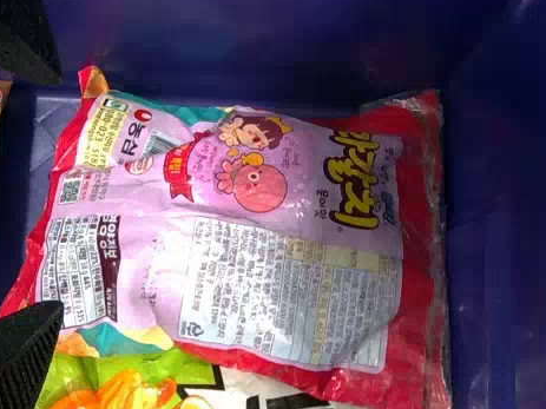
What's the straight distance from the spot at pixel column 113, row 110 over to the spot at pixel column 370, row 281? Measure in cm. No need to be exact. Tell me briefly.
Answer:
approx 17 centimeters
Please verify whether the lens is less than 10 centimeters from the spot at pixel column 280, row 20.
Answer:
No.
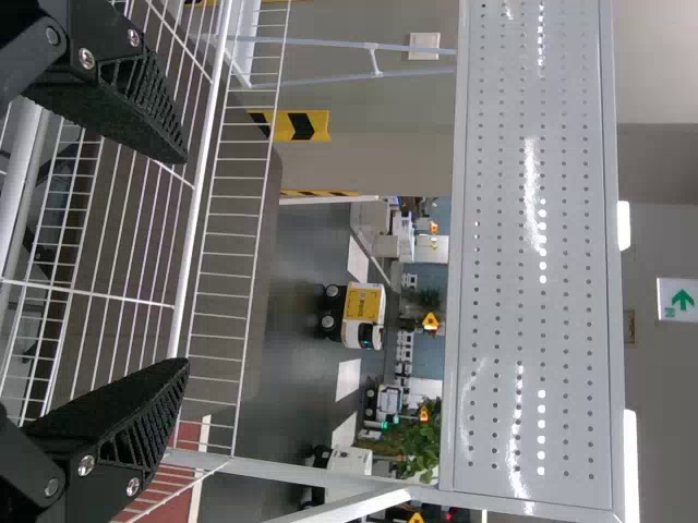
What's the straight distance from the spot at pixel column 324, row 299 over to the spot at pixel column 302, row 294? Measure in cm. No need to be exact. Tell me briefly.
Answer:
approx 59 centimeters
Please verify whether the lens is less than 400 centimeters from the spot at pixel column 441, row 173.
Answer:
Yes.
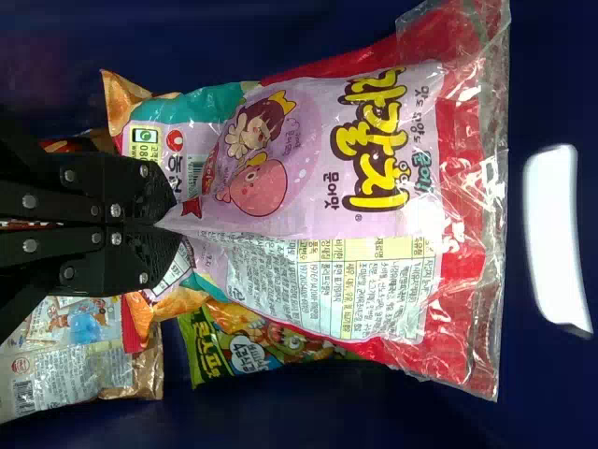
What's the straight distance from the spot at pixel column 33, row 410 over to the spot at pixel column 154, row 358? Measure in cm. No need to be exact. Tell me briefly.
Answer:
approx 7 centimeters
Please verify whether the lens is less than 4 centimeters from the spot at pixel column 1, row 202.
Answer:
No.
